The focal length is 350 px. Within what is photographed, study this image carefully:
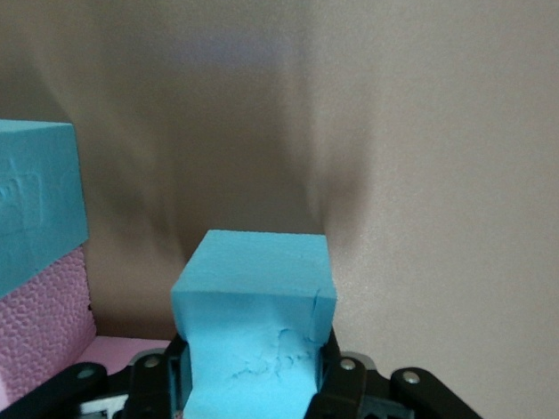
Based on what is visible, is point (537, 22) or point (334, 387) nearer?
point (334, 387)

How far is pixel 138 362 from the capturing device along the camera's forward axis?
0.12 m

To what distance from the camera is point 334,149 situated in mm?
159

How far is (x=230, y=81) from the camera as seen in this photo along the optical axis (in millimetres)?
152

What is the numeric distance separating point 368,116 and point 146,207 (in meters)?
0.12

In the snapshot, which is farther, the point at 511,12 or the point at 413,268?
the point at 413,268

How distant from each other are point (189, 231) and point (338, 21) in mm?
118

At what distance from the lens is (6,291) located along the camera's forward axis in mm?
127

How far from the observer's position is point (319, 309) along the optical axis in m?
0.12

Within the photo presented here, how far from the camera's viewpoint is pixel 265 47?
147mm

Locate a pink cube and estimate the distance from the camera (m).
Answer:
(37,318), 0.151 m

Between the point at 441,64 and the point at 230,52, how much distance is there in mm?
90

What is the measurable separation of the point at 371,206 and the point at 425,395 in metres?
0.09

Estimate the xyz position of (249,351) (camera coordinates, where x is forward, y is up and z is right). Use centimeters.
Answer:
(12.5, -5.2, -1.1)

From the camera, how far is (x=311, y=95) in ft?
0.50

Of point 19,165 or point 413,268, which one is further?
point 413,268

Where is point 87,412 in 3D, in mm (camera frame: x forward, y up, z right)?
(101, -60, -57)

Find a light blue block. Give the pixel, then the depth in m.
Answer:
(252, 290), 0.119 m

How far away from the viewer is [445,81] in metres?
0.15
